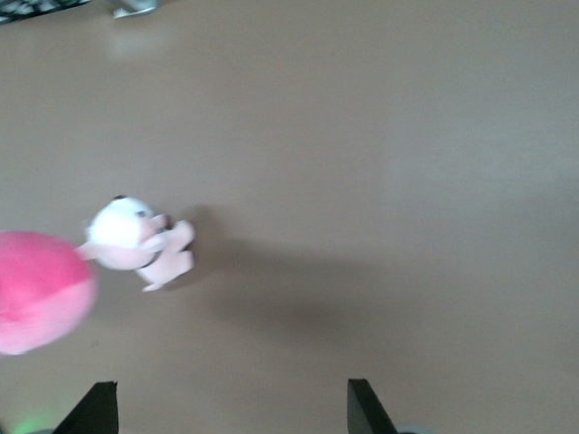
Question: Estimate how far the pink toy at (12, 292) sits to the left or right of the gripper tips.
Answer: Left 21cm.

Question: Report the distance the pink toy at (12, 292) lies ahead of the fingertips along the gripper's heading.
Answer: 18cm.

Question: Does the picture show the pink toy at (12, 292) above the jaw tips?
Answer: Yes.

